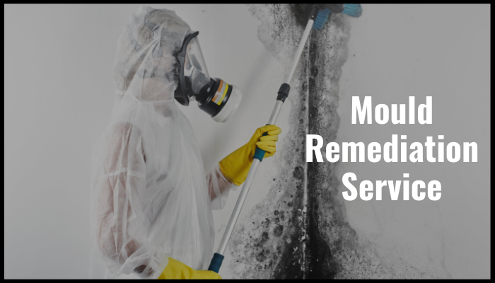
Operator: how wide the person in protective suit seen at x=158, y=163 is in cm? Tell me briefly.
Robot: The person in protective suit seen at x=158, y=163: about 48.7 centimetres.
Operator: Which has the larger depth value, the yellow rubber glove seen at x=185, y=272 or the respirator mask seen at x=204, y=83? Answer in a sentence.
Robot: The respirator mask sits farther back.
